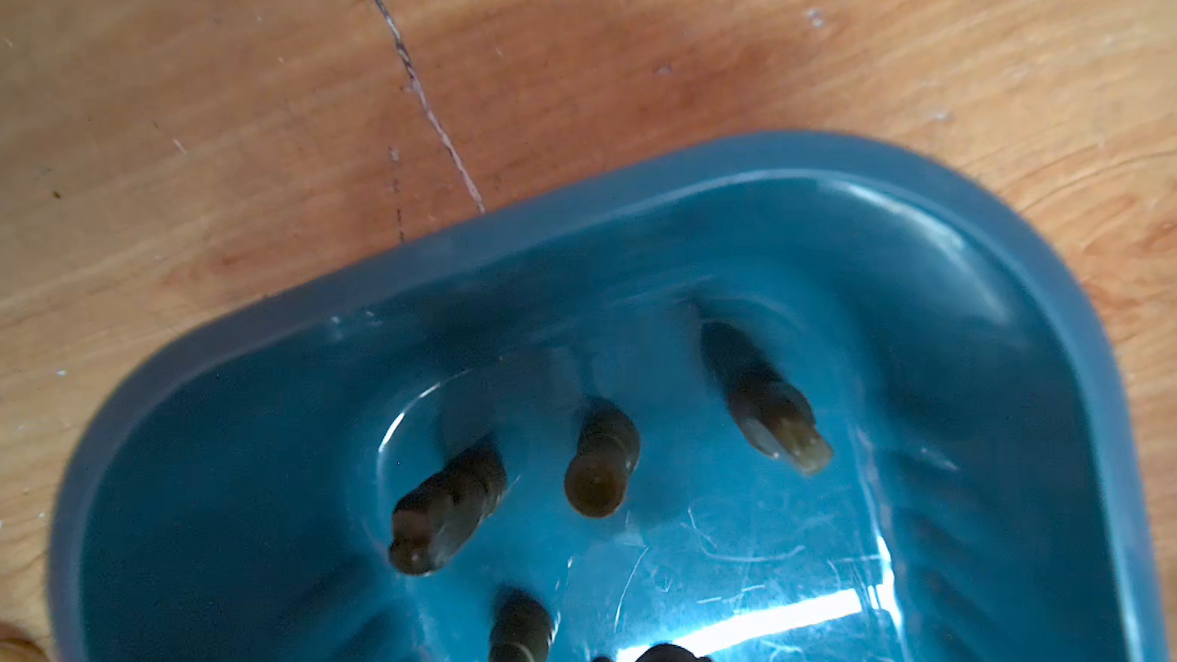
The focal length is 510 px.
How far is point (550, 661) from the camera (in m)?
0.147
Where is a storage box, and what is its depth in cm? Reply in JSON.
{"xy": [464, 250], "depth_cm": 6.7}
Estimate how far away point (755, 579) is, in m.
0.140
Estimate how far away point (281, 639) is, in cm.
10.9
